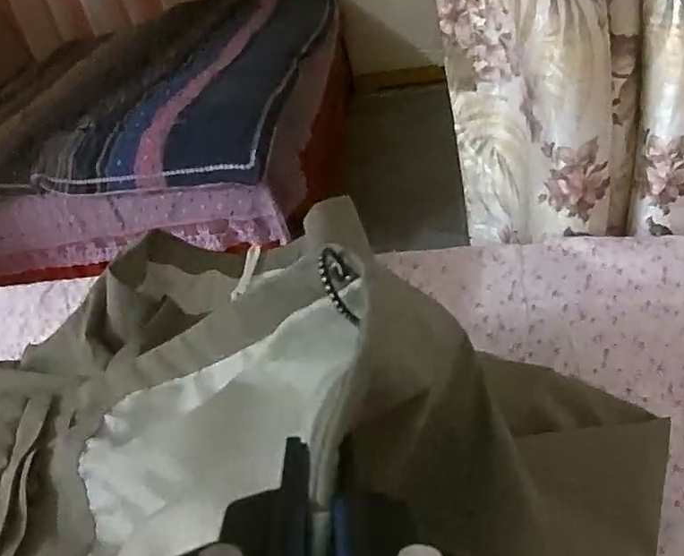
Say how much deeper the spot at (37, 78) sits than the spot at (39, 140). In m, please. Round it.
0.9
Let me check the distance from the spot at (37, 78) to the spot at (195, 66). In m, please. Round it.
1.4
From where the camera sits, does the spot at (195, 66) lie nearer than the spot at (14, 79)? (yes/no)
yes
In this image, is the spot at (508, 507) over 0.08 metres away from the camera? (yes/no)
yes
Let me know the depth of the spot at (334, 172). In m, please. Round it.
1.8
